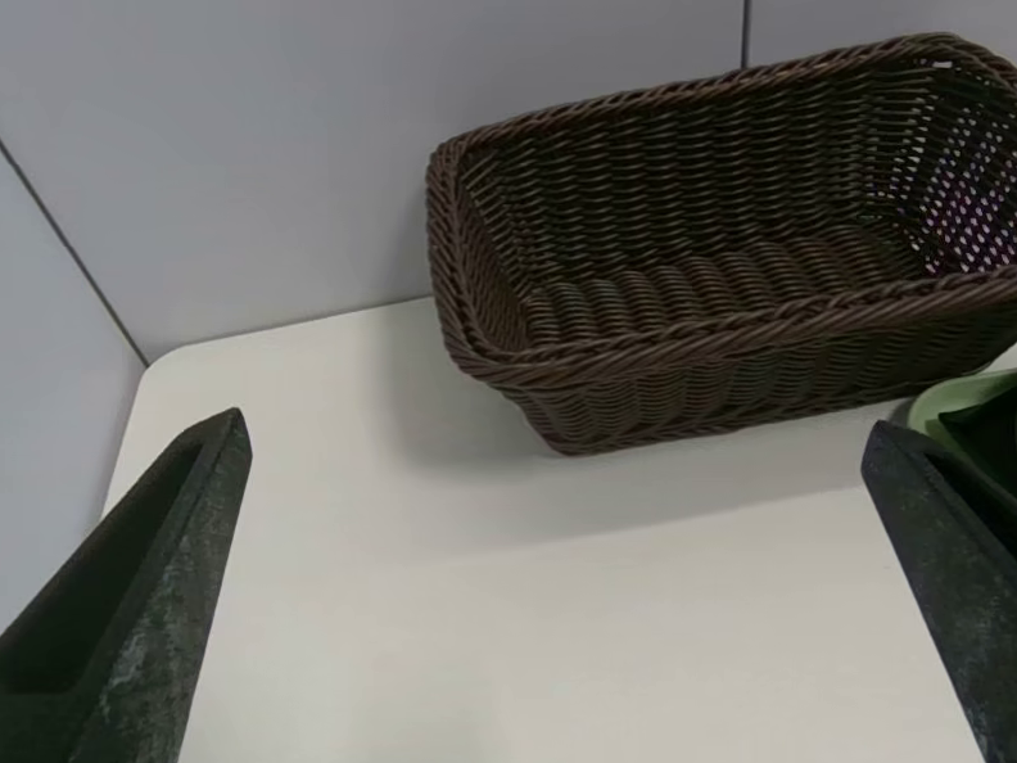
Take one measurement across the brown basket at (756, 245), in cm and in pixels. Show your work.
Physical size ≈ 18.9 cm
Opposite edges: (757, 69), (826, 410)
Size in the image = √((826 - 757)² + (410 - 69)²) = 348 px
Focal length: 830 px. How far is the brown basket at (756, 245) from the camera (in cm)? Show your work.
Distance from the camera = focal length × physical size / size in the image = 830 × 18.9 / 348 = 45.1 cm
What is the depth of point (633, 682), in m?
0.35
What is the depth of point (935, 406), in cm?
39.8
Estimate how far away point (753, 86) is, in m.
0.44
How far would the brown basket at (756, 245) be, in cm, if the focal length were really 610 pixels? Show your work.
Distance from the camera = focal length × physical size / size in the image = 610 × 18.9 / 348 = 33.1 cm
